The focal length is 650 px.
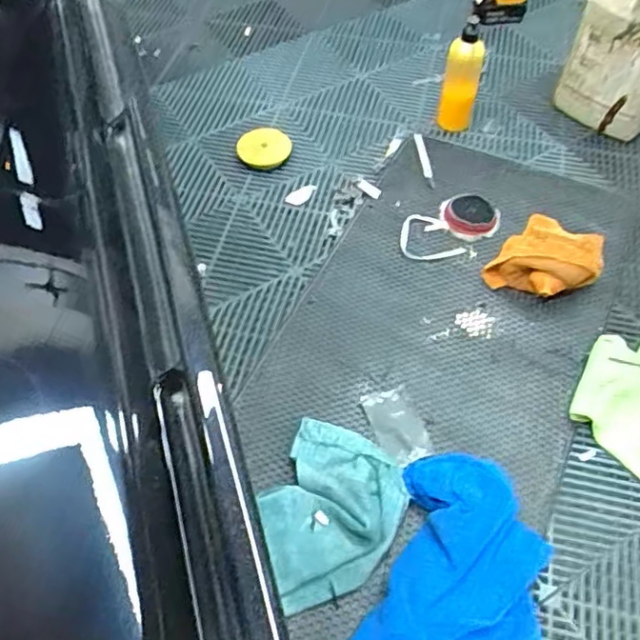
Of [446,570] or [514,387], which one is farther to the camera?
[514,387]

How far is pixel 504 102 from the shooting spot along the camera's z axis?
53.79 inches

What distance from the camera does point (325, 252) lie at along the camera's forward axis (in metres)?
1.09

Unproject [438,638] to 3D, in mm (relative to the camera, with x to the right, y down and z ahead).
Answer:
(127, 342, 697)

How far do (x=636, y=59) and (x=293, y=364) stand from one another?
2.598 ft

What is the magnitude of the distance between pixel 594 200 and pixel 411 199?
0.32 m

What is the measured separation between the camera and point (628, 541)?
2.608ft

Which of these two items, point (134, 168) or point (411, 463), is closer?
point (134, 168)

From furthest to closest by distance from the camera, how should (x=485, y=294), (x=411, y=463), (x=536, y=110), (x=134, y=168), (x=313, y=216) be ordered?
(x=536, y=110) → (x=313, y=216) → (x=485, y=294) → (x=411, y=463) → (x=134, y=168)

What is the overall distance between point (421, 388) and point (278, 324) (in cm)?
24.8

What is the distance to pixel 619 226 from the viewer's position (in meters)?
1.09

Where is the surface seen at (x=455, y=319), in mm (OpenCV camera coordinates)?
(206, -1, 983)

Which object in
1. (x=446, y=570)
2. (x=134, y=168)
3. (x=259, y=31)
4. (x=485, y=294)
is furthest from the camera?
(x=259, y=31)

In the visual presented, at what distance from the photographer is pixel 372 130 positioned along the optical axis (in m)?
1.27

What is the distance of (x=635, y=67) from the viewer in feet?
3.69

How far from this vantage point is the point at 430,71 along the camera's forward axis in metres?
1.36

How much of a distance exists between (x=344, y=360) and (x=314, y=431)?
0.431 ft

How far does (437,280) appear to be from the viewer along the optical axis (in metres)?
1.03

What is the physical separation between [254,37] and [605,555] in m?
1.31

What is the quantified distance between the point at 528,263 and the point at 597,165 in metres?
0.35

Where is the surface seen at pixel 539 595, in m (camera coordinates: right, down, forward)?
(0.256, 0.321, 0.755)

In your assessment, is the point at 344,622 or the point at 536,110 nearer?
the point at 344,622

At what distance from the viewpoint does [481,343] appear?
0.96 metres
